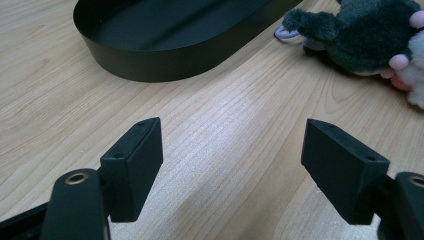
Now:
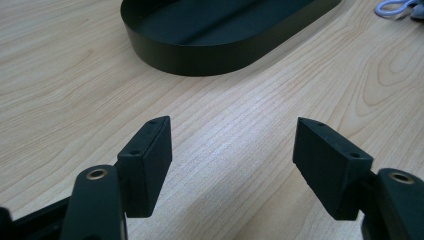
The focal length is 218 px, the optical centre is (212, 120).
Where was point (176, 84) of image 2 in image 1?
[139, 92]
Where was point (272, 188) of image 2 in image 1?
[241, 198]
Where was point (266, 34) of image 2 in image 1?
[231, 33]
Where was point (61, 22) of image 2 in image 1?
[12, 29]
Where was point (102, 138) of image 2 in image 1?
[57, 158]
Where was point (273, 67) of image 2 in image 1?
[241, 67]
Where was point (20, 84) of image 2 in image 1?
out of view
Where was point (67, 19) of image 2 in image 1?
[19, 26]
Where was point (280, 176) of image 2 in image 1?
[249, 184]
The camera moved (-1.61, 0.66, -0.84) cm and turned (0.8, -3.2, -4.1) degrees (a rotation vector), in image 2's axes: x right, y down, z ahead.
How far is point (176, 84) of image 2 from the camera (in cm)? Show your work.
In image 1: (139, 92)
Lens distortion: small
With the camera's turn undone = (139, 92) rotated by (-0.8, 3.2, 4.1) degrees = (154, 91)
Shift in x = 154 − 176 = -22 px
Pixels from centre = 154 − 212 = -58 px
Depth = (focal length × move right − pixels from centre × move ahead) / shift = (218 × (-1.61) − (-58) × (-0.84)) / (-22) = (-350.98 − 48.72) / (-22) = -399.7 / (-22) = 18.2 cm
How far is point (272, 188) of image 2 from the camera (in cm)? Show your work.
In image 1: (241, 198)
Lens distortion: small
With the camera's turn undone = (241, 198) rotated by (-0.8, 3.2, 4.1) degrees = (248, 204)
Shift in x = 248 − 272 = -24 px
Pixels from centre = 248 − 212 = 36 px
Depth = (focal length × move right − pixels from centre × move ahead) / shift = (218 × (-1.61) − 36 × (-0.84)) / (-24) = (-350.98 − (-30.24)) / (-24) = -320.74 / (-24) = 13.4 cm
